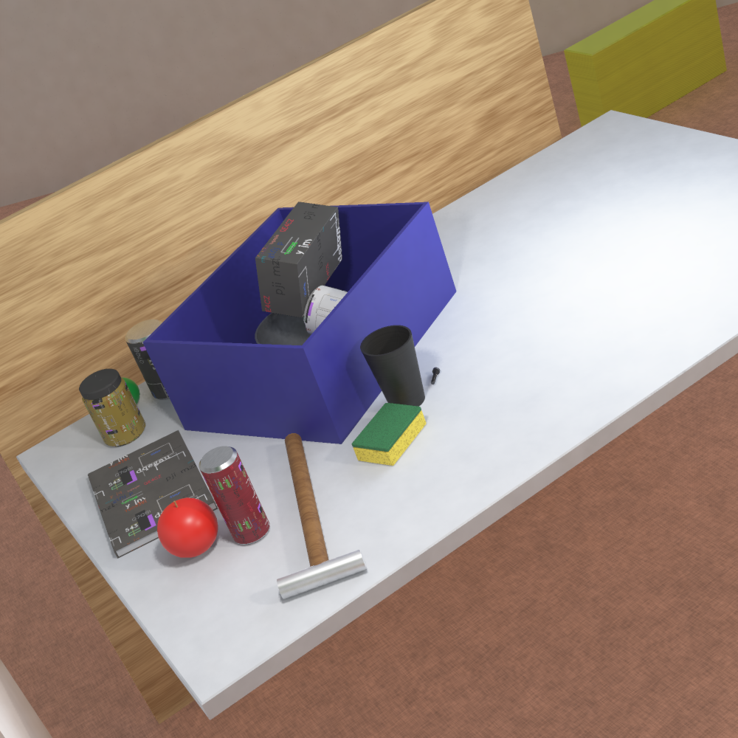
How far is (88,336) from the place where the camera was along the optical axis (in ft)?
7.41

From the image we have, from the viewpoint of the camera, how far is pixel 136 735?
2.62 meters

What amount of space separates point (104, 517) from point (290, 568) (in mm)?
349

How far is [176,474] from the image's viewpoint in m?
1.82

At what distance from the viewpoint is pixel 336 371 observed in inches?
69.37

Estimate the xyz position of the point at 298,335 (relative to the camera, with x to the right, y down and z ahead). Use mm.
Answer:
(-117, -56, 2055)

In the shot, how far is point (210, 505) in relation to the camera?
1.74 m

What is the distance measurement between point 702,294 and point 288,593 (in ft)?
2.50

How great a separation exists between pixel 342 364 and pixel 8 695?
674 millimetres

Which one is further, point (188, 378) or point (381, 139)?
point (381, 139)

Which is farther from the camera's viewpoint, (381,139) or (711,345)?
(381,139)

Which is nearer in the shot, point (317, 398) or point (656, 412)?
point (317, 398)

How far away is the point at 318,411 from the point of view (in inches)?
69.26

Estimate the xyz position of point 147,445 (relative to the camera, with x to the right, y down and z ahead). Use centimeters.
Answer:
(-34.3, 11.9, 191.4)

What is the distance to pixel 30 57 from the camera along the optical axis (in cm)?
531.4

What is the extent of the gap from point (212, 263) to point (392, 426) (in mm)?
754

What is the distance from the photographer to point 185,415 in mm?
1919

